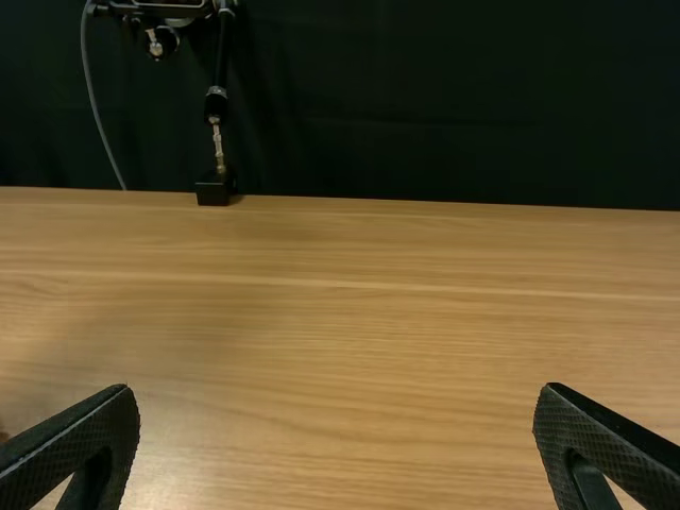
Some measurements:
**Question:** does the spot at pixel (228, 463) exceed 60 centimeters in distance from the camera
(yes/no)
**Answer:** no

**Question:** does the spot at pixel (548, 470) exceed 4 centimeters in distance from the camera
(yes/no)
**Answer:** yes

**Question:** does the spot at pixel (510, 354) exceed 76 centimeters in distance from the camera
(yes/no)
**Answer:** no

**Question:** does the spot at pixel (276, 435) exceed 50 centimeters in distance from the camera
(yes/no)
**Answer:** no

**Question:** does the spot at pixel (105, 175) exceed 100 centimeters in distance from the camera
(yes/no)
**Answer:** no

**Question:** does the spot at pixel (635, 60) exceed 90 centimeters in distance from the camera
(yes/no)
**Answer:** no

